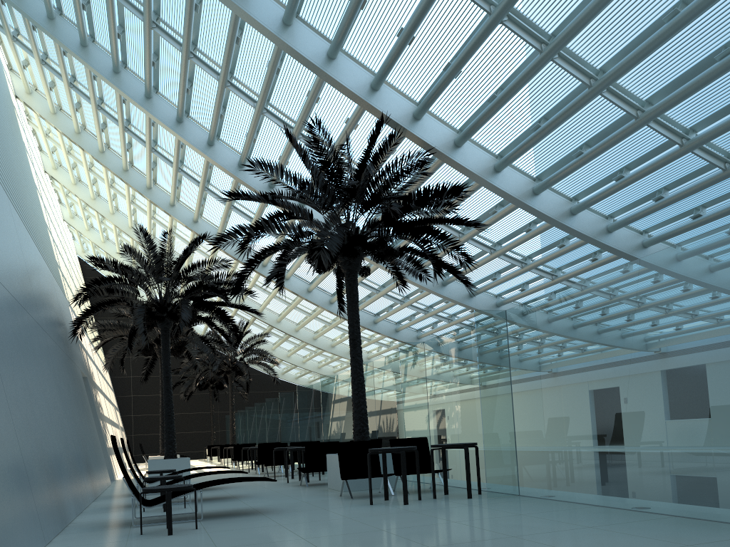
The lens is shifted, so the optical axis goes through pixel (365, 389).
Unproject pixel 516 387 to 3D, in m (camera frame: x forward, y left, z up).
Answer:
(8.72, -2.13, 0.03)

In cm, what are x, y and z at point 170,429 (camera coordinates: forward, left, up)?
(1594, 498, -103)

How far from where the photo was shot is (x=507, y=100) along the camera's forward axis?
10554mm

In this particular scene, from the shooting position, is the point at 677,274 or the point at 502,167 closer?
the point at 677,274

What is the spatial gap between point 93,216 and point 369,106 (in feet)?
75.0

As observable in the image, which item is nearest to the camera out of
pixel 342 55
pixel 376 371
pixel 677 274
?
pixel 677 274

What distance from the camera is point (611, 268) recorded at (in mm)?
15766

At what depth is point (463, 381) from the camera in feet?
33.5

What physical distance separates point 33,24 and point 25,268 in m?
8.93

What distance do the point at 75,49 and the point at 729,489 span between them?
17627mm

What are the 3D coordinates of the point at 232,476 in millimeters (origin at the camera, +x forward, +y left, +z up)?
(17957, 3821, -2518)

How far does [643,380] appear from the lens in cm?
648

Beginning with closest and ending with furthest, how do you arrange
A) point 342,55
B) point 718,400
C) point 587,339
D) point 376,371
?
1. point 718,400
2. point 587,339
3. point 342,55
4. point 376,371

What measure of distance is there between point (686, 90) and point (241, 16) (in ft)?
24.9

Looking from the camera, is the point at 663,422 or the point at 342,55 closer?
the point at 663,422

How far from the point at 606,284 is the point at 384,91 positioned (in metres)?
6.98

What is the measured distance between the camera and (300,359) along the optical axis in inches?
1411

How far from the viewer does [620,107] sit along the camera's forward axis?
9854mm

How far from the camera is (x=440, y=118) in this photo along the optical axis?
12.2 m

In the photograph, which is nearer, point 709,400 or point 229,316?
point 709,400

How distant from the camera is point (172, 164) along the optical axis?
1950 centimetres

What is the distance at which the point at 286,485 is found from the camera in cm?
1318

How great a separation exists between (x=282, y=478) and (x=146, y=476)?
773cm
